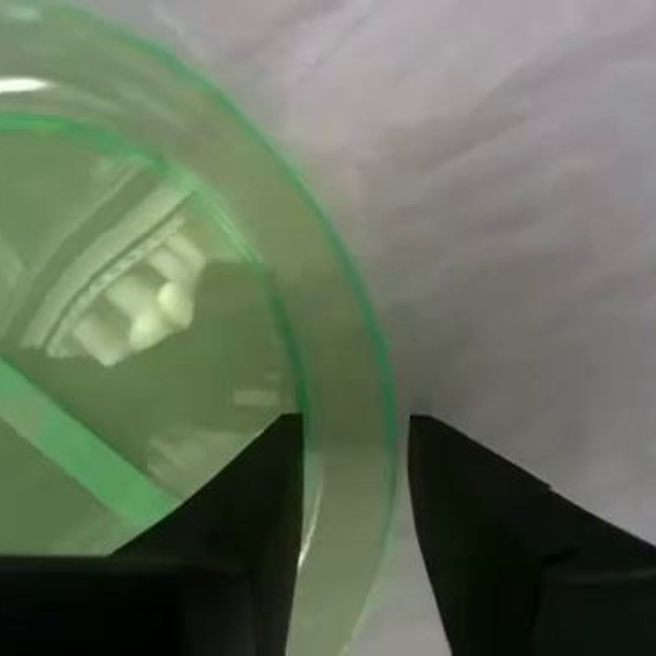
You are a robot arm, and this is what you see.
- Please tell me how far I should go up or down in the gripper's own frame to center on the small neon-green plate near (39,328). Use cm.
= 1.3 up
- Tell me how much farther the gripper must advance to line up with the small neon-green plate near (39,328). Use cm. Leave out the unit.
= 2.4
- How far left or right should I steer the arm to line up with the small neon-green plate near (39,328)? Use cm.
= 6.7 to the left
